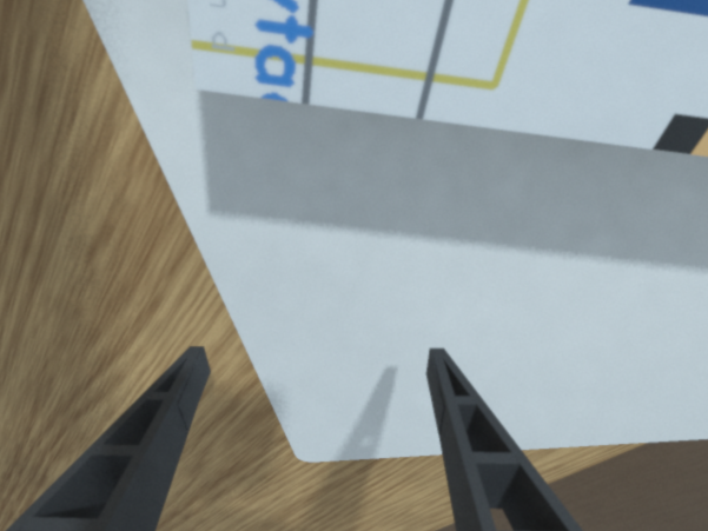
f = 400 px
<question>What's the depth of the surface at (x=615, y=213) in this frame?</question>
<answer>In camera coordinates, the surface at (x=615, y=213) has a depth of 5.1 inches.</answer>
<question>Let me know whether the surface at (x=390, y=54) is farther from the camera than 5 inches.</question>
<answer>no</answer>
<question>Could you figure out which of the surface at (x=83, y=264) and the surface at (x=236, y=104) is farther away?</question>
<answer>Of the surface at (x=83, y=264) and the surface at (x=236, y=104), the one farther from the camera is the surface at (x=83, y=264).</answer>
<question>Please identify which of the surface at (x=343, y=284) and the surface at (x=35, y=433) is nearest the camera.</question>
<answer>Looking at the surface at (x=343, y=284) and the surface at (x=35, y=433), what sits nearer the lens is the surface at (x=343, y=284).</answer>
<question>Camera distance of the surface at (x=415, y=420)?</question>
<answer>The z-distance from the camera to the surface at (x=415, y=420) is 7.9 inches.</answer>
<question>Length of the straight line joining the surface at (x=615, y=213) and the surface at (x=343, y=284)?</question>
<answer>Between the surface at (x=615, y=213) and the surface at (x=343, y=284), the distance is 3.5 inches.</answer>
